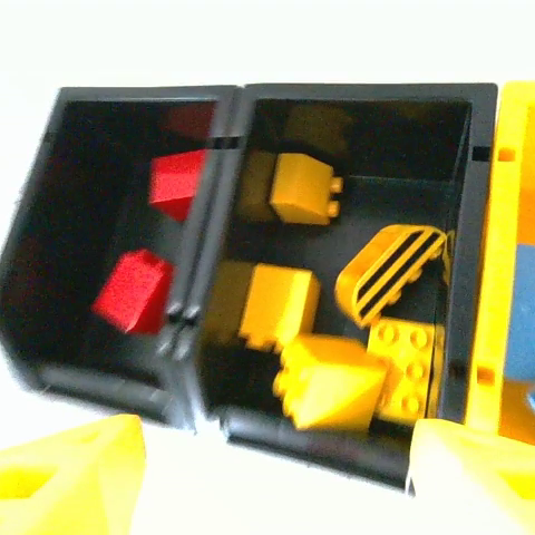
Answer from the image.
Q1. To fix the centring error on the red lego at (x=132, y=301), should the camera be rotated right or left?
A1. left

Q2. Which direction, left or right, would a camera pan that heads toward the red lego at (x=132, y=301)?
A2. left

